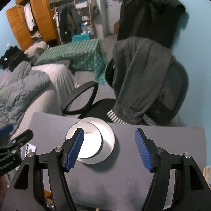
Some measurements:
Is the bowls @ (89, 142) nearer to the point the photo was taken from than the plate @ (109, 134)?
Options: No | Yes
Yes
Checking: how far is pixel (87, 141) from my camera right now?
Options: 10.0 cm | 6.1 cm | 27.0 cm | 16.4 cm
27.0 cm
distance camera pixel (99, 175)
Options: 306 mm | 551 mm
306 mm
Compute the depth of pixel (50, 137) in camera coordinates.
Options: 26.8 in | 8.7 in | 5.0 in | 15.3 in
15.3 in
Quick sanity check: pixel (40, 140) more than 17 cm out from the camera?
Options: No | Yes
Yes
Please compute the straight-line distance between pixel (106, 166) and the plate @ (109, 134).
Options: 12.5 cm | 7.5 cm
12.5 cm
